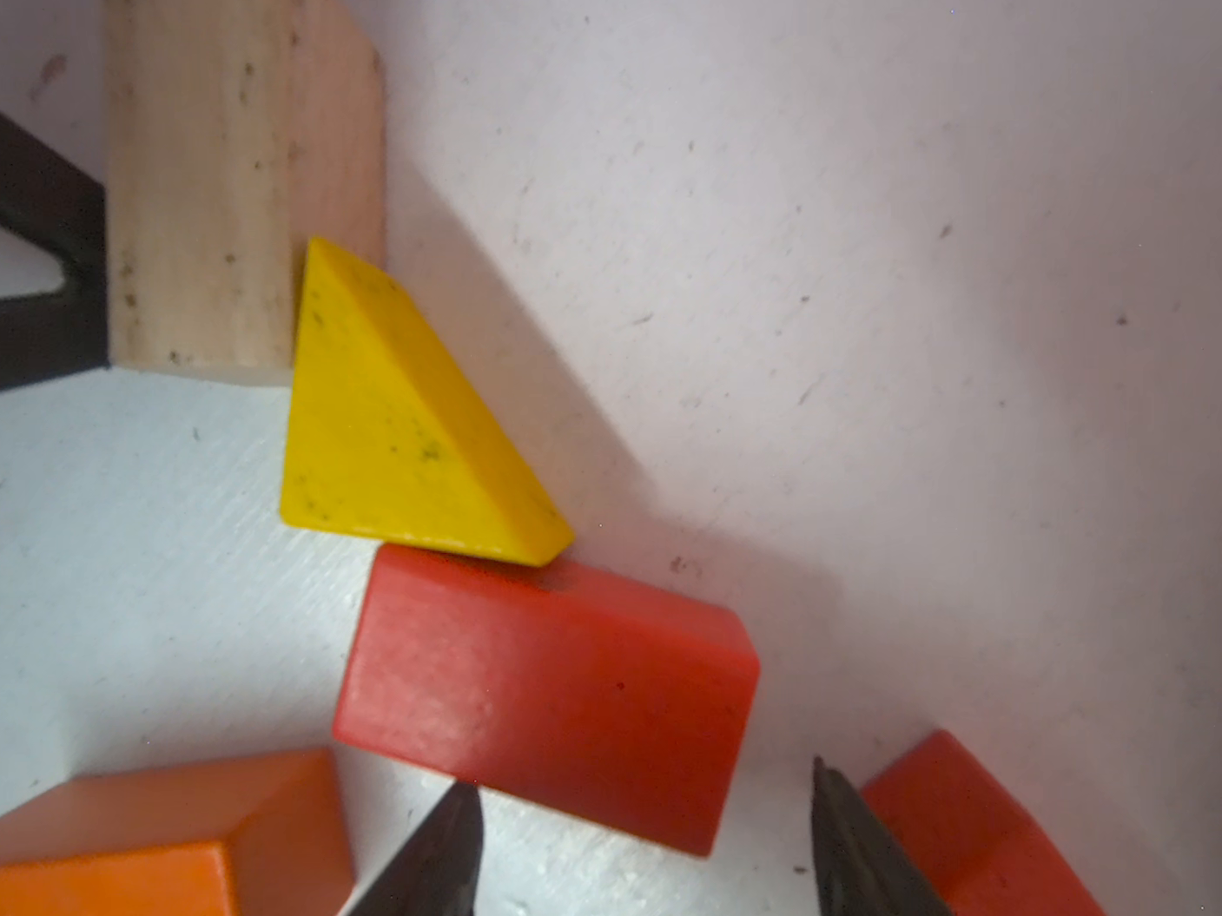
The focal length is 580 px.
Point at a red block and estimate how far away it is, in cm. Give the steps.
Location: (563, 684)
Endpoints: (359, 622), (740, 741)
Size in the image = √((740 − 359)² + (741 − 622)²) = 399 px
Real size ≈ 5.9 cm
Distance from the camera = focal length × real size ÷ size in the image = 580 × 5.9 ÷ 399 = 8.6 cm
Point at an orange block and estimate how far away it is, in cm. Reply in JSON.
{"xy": [152, 879], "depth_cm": 9.2}
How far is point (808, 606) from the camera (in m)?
0.113
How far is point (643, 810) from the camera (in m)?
0.088
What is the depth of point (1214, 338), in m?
0.108
